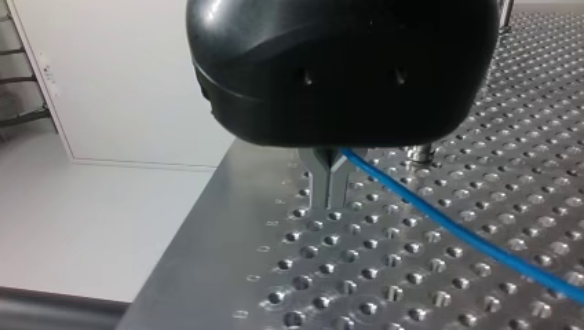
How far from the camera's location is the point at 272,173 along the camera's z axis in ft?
0.877

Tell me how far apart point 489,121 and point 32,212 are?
1437 mm

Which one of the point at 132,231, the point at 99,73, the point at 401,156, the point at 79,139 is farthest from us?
the point at 79,139

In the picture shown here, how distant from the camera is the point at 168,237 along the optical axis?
1.223 meters

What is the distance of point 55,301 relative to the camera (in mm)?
220

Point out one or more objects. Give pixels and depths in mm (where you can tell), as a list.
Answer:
- perforated table (358, 274): 194 mm
- metal stud (420, 151)
- thin blue cable (446, 227)

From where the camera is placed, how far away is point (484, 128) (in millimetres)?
309

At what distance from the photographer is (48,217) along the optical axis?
1318 mm

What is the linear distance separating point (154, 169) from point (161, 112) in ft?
0.786

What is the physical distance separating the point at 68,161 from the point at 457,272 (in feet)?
5.556

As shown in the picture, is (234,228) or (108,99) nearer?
(234,228)

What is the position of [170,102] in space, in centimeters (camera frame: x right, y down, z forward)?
(-41.4, -24.8, 136.9)

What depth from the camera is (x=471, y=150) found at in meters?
0.284

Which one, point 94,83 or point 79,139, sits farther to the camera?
point 79,139

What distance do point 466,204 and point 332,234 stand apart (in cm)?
8.0

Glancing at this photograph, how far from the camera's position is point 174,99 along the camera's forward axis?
1360 mm

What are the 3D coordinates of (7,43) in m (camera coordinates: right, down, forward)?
(-1.087, -0.508, 1.568)

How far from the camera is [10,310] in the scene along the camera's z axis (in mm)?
219
